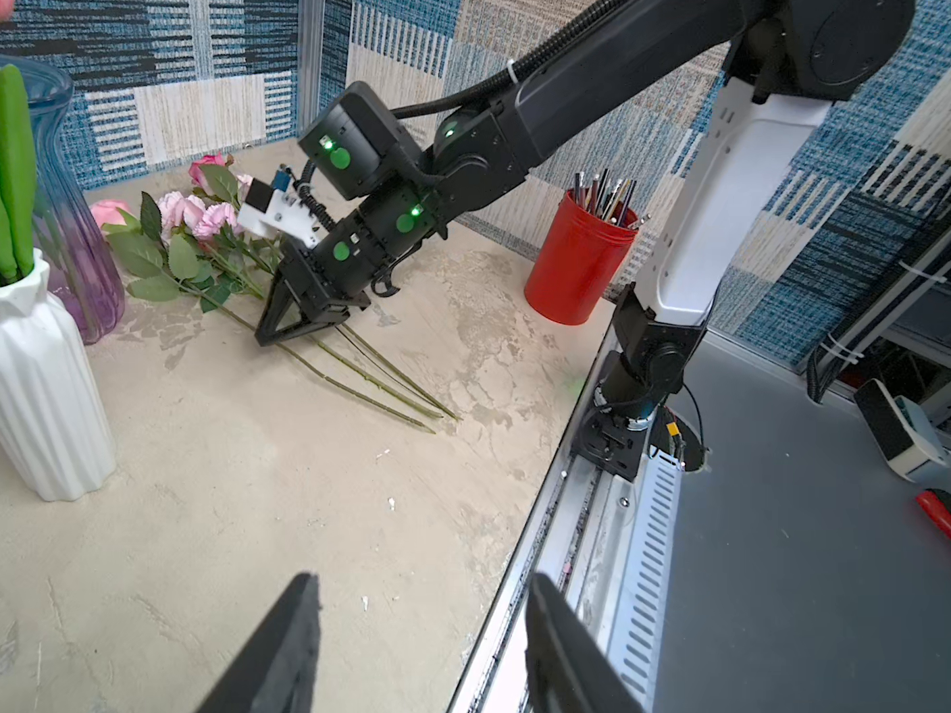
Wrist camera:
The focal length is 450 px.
If this photo were printed on thin paper and viewed from the back against a light, which side would the white vase be on, right or left?
[a] right
[b] left
Answer: a
If you stood beside the camera facing the same way as the lens, which side is the white vase on, left or right?
[a] left
[b] right
Answer: a
